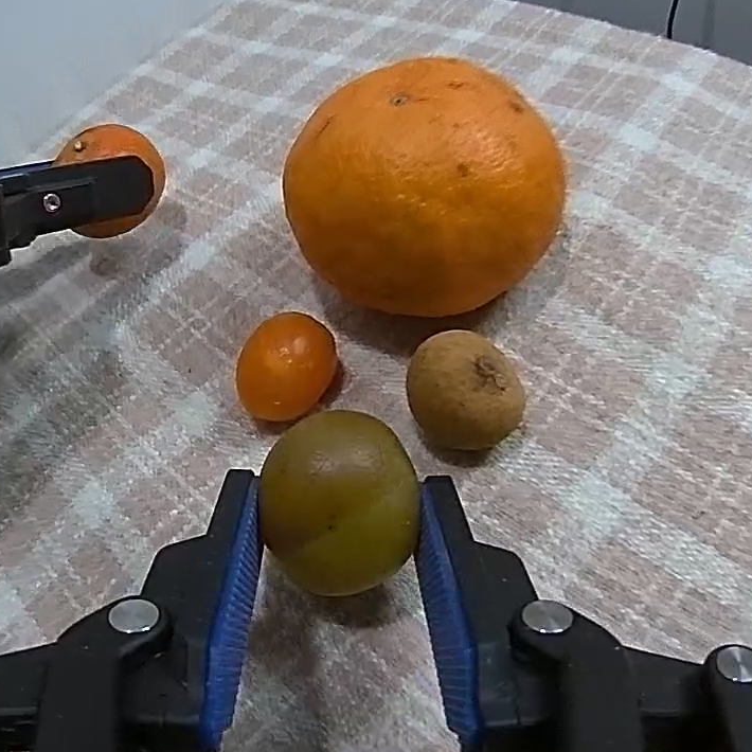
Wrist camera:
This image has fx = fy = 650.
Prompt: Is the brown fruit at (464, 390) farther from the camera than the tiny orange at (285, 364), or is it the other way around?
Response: the tiny orange

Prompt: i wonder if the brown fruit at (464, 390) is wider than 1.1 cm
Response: yes

